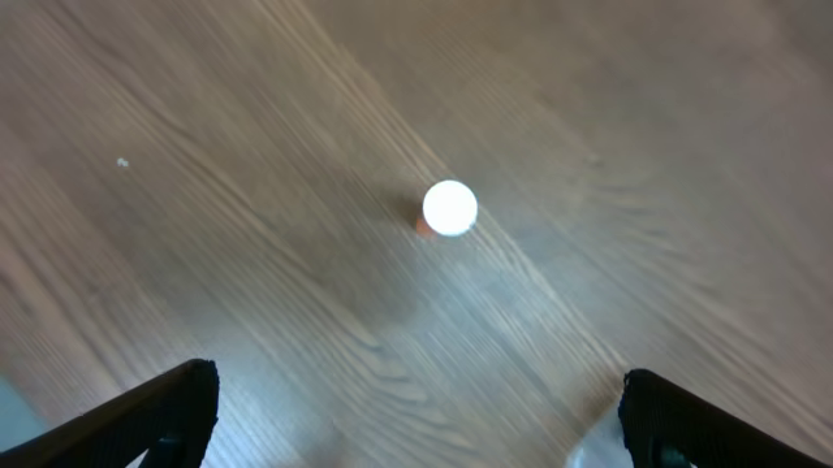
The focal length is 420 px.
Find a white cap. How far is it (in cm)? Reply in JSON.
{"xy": [449, 206], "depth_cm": 27.1}
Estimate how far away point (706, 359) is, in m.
0.42
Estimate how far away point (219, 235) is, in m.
0.39
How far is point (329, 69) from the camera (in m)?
0.40
